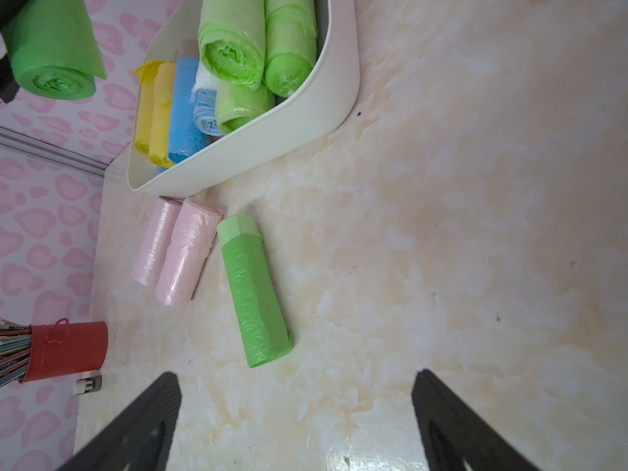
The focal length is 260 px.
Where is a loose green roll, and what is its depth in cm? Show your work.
Pixel: (254, 293)
Edge pixels: (237, 214), (271, 360)
Apparent size = √((271 − 237)² + (360 − 214)²) = 150 px
Real size ≈ 14.7 cm
Depth = focal length × real size ÷ apparent size = 260 × 14.7 ÷ 150 = 25.5 cm
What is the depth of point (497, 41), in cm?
19.9
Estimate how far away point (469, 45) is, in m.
0.21
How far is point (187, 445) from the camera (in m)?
0.34
